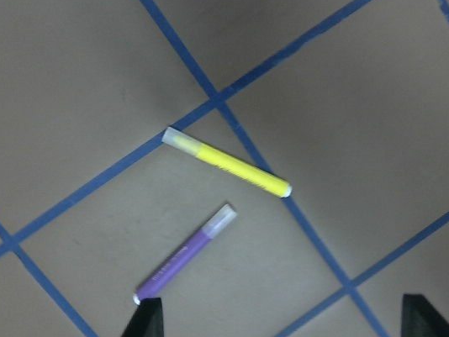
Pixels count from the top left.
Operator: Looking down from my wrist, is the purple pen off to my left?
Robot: yes
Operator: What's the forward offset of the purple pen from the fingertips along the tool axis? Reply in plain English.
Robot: Projected onto the approach axis, the distance from the fingertips to the purple pen comes to 21.4 cm.
